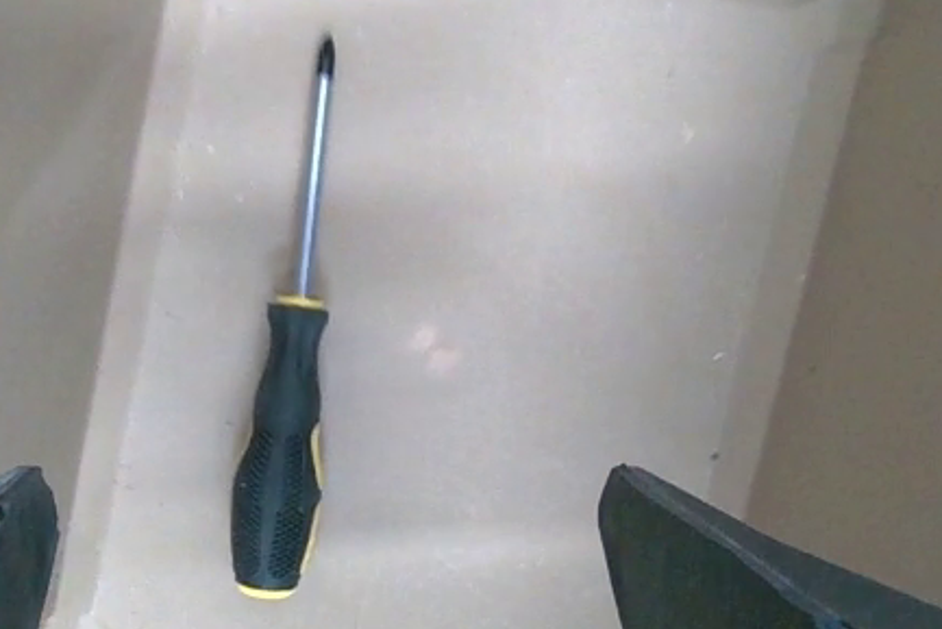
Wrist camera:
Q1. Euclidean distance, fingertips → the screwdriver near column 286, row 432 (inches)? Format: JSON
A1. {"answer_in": 4.6}

